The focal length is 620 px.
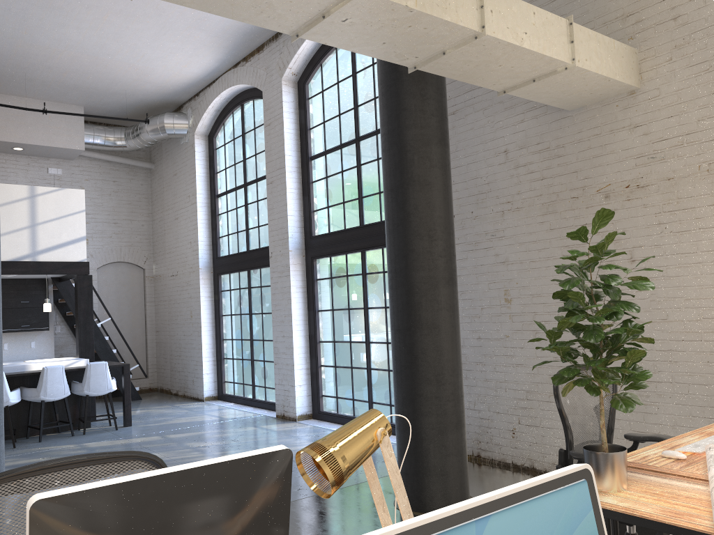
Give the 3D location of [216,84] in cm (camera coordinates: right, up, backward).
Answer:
(-233, 320, -1026)

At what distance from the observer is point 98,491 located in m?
1.03

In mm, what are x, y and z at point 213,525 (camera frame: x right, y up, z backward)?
(-267, -460, -1144)

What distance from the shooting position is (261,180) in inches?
384

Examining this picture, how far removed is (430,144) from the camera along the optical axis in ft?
14.9

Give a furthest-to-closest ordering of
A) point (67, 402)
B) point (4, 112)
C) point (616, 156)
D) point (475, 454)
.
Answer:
point (4, 112) > point (67, 402) > point (475, 454) > point (616, 156)

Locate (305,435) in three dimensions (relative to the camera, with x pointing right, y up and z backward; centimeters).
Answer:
(-61, -190, -739)

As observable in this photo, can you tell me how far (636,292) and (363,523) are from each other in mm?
2601

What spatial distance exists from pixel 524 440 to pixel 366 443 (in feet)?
14.2

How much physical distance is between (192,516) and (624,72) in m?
4.41

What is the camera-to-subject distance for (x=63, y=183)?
11765mm

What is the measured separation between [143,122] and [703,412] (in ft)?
31.5

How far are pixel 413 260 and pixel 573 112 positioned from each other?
1.88 meters

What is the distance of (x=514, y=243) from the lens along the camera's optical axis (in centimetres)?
548

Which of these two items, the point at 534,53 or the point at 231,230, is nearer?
the point at 534,53

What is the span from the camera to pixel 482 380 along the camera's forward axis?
5779 millimetres

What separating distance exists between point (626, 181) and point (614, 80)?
2.49 feet

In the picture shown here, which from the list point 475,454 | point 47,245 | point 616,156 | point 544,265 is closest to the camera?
point 616,156

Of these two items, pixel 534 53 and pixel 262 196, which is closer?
pixel 534 53

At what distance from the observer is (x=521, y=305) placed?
5427 mm

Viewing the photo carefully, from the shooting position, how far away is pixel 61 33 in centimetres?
840

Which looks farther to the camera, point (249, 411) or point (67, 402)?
point (249, 411)

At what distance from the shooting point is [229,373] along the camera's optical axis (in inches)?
420
